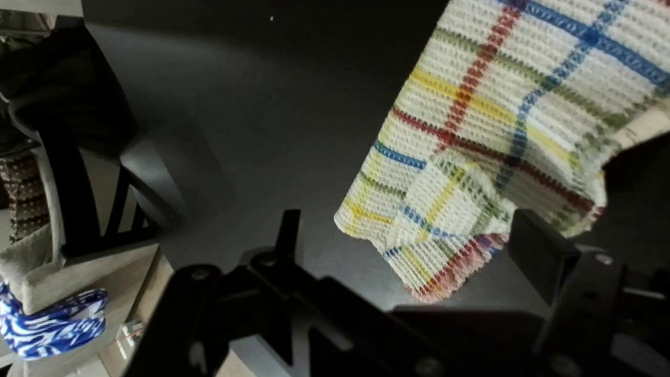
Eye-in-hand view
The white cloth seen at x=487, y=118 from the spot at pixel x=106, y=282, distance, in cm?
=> 229.4 centimeters
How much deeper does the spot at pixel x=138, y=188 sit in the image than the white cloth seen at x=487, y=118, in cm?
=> 41.3 centimeters
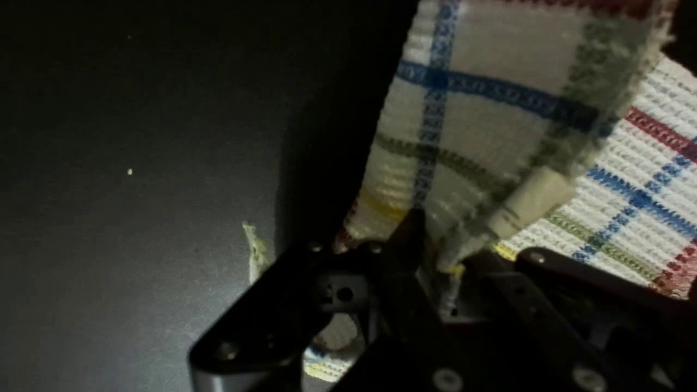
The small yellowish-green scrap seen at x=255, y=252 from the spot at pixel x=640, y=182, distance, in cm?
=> 19.7 centimeters
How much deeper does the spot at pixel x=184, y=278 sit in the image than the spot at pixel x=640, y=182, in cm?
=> 4.7 centimeters
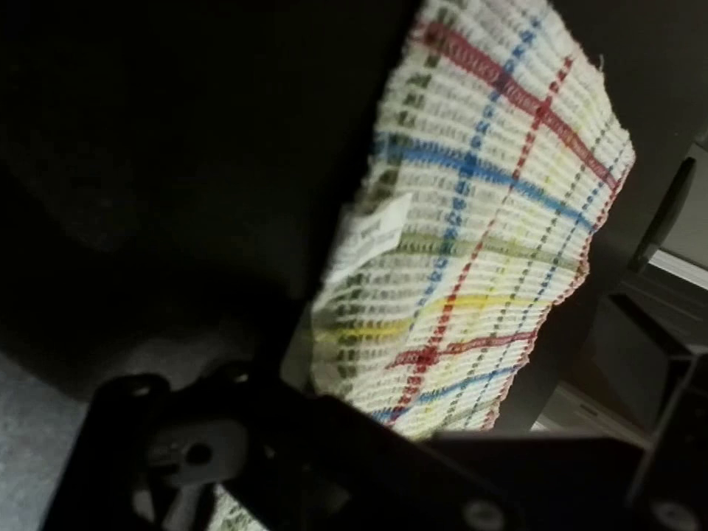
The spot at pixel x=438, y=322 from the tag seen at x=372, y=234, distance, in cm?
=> 8.4 centimeters
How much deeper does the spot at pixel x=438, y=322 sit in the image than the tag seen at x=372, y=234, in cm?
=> 7.1 centimeters
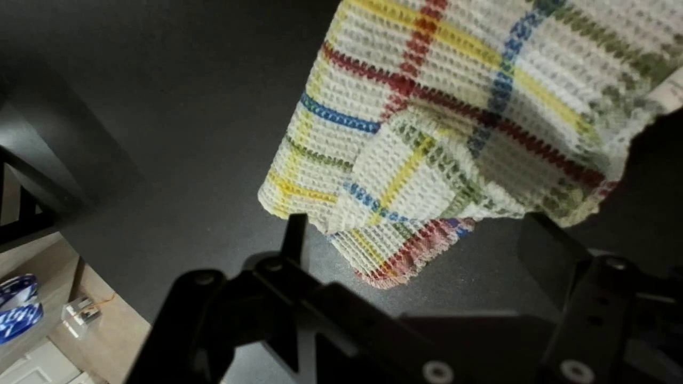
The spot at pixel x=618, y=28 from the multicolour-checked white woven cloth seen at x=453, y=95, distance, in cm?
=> 6.4 centimeters
